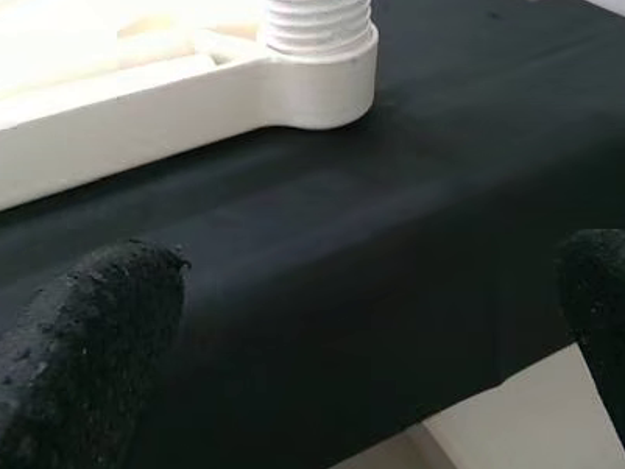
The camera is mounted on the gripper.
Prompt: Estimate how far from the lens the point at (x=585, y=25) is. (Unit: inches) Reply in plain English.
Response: The estimated depth of the point at (x=585, y=25) from the camera is 14 in.

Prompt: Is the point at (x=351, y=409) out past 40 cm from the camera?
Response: No.

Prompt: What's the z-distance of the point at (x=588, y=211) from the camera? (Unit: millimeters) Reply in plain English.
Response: The camera sees the point at (x=588, y=211) at a depth of 290 mm.

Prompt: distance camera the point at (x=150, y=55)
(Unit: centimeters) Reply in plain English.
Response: Along the camera's viewing axis, the point at (x=150, y=55) is 28 cm out.

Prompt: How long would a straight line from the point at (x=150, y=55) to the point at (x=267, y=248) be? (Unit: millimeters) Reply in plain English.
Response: The straight-line distance between the point at (x=150, y=55) and the point at (x=267, y=248) is 117 mm.

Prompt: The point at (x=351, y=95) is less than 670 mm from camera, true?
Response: Yes.

